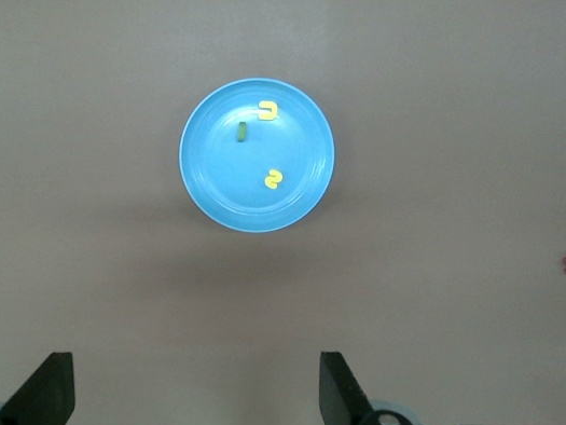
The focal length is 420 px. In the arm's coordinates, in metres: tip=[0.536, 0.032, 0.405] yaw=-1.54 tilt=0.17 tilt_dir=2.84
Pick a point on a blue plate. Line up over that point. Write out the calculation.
Blue plate: pixel (216, 182)
Going straight down, the gripper lands at: (233, 174)
Gap right in the picture: about -0.022 m
Gap up in the picture: about -0.011 m
Picture right, in the arm's axes = (cos(yaw), sin(yaw)) = (cos(-1.54), sin(-1.54)) = (0.031, -1.000)
Picture up, in the arm's axes = (-sin(yaw), cos(yaw)) = (1.000, 0.031)
Move = gap right * picture right + gap up * picture up = -0.022 * (0.031, -1.000) + (-0.011) * (1.000, 0.031) = (-0.012, 0.022) m
New position = tip + move = (0.536, 0.032) + (-0.012, 0.022) = (0.524, 0.054) m
Distance to move = sqrt((-0.012)^2 + 0.022^2) = 0.025 m
Lined up before moving (within 0.02 m)? 0.025 >= 0.02, so no
